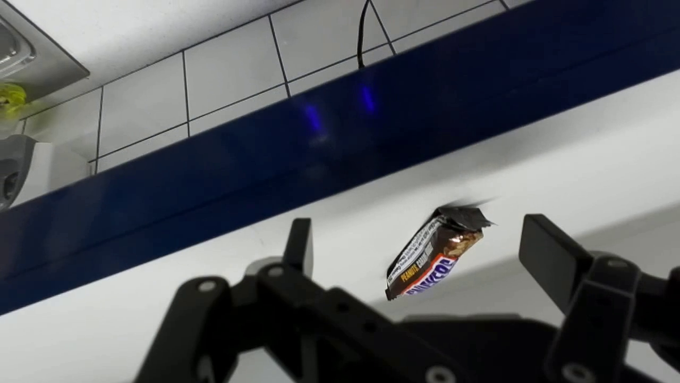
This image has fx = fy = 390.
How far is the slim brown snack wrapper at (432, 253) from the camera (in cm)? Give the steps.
True size ≈ 3.4 cm
Edges: (413, 235), (450, 270)
Apparent size = sqrt((450 - 413)^2 + (270 - 235)^2) = 51 px
Depth = focal length * true size / apparent size = 390 * 3.4 / 51 = 26.0 cm
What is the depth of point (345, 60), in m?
0.708
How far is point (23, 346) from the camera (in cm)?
26.3
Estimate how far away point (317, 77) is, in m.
0.707
